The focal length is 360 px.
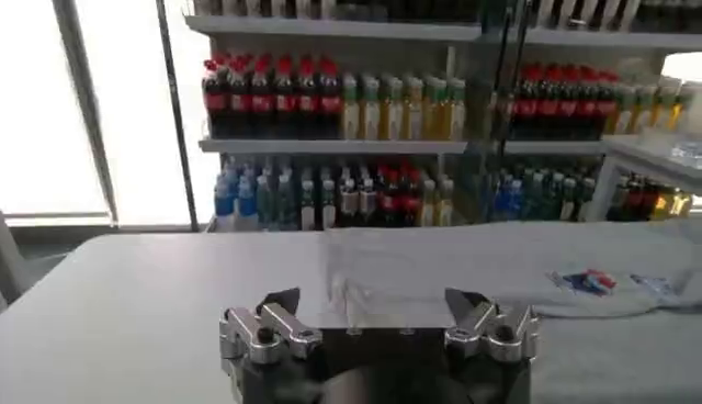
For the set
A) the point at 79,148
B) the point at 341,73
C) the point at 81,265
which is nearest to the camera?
the point at 81,265

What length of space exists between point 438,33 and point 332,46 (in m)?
0.452

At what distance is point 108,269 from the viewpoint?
39.7 centimetres

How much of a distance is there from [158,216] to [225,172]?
2.864 feet

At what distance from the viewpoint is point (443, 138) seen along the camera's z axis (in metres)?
1.246

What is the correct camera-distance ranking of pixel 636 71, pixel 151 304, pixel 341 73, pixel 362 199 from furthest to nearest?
pixel 636 71 → pixel 341 73 → pixel 362 199 → pixel 151 304

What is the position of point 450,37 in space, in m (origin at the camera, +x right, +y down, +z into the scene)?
(0.306, -0.526, 1.124)

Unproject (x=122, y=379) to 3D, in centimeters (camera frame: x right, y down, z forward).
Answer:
(-17.5, 13.1, 27.3)

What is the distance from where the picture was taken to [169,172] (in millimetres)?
1860

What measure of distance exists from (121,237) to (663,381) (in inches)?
22.90

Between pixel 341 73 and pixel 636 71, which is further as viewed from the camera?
pixel 636 71

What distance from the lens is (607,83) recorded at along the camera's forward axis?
123.7cm

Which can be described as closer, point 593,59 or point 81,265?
point 81,265

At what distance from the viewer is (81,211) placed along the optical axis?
75.66 inches

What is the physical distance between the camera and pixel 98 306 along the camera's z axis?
13.54 inches

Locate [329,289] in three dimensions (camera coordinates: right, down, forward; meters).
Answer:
(-0.024, 0.086, 0.380)

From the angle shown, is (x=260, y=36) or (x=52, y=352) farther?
(x=260, y=36)

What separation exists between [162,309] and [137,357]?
5.9cm

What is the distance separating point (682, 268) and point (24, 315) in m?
0.711

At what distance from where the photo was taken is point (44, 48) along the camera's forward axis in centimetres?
160.2

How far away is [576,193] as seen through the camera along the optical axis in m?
1.360

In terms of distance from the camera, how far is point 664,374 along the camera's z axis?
29.5 cm

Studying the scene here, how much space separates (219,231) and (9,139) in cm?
135.7
